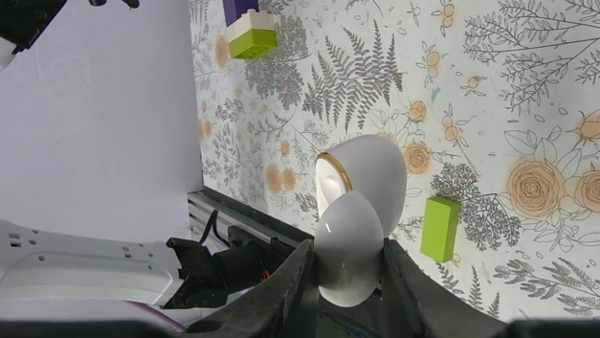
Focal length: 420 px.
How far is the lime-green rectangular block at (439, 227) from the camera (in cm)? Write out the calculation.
Actual size ~ 5.3 cm
Edges: (434, 260), (444, 198)
Size in pixels = sqrt((444 - 434)**2 + (260 - 198)**2) = 63 px
Depth = focal length * actual size / size in pixels = 420 * 5.3 / 63 = 35.3 cm
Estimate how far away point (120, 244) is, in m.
0.46
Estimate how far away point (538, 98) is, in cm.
27.0
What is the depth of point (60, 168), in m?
0.69
